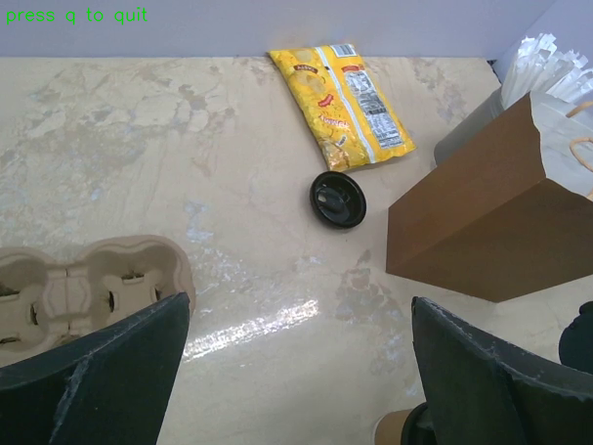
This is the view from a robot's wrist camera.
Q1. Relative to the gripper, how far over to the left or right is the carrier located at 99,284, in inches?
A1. About 8.1 in left.

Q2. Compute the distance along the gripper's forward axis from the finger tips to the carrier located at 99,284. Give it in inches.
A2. I'd say 5.3 in.

